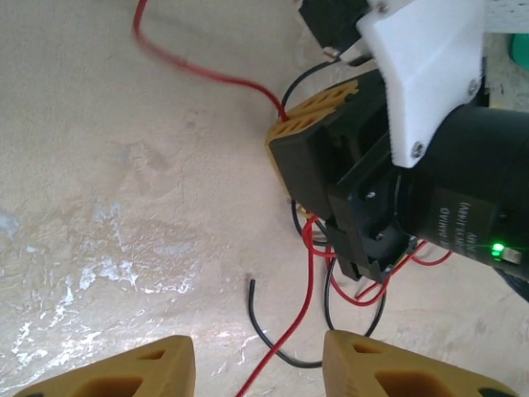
Query: Which vertical rule-of-thirds line is the white basket at pixel (x=517, y=9) farther from: left or right?
Result: left
Query: Gust hitting the white basket at pixel (x=517, y=9) on its outward-facing side: would it move left or right in the photo?
Result: left
